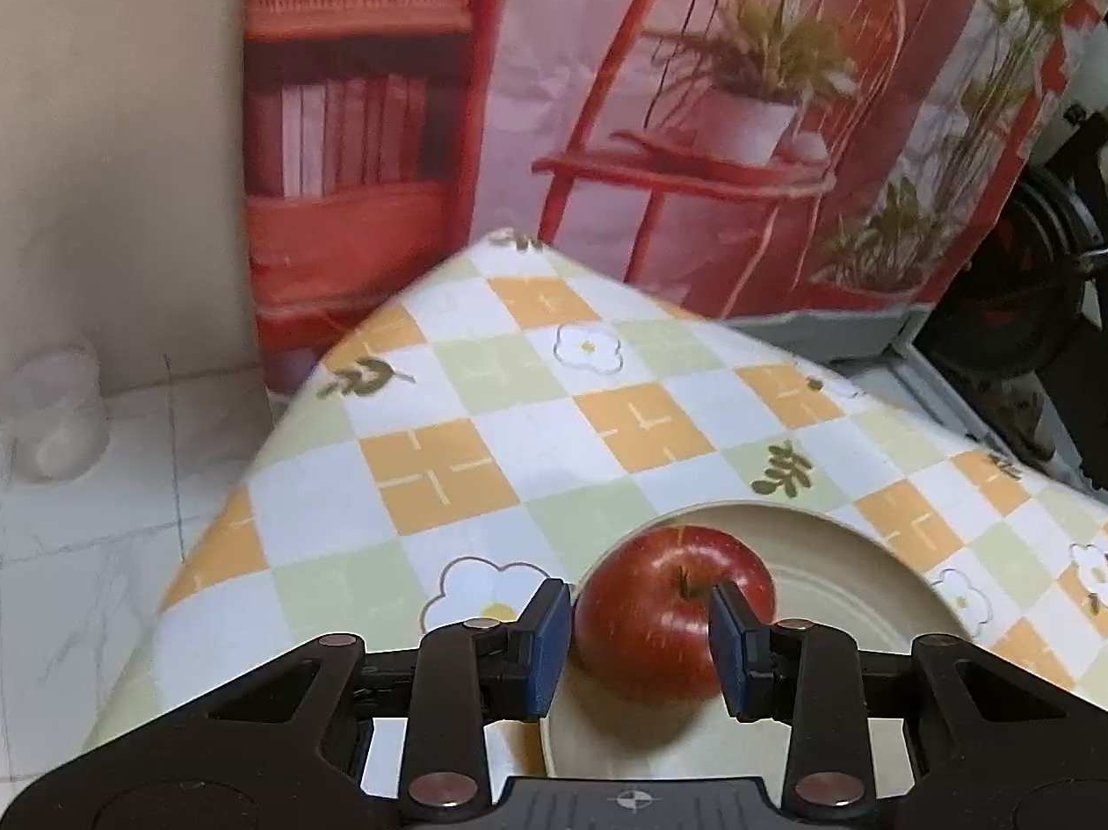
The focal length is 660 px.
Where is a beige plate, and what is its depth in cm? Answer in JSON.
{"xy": [832, 574], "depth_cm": 28.3}
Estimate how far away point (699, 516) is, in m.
0.27
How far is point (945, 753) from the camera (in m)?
0.07
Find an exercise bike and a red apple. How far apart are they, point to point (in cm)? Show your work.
Exercise bike: at (1012, 316), depth: about 120.6 cm
Red apple: at (641, 609), depth: about 19.7 cm
Offset across the image: about 85.0 cm
Depth offset = 120.6 - 19.7 = 100.9 cm
Straight-line distance = sqrt(offset across the image^2 + depth offset^2) = sqrt(85.0^2 + 100.9^2) = 131.9 cm
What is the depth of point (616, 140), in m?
0.64
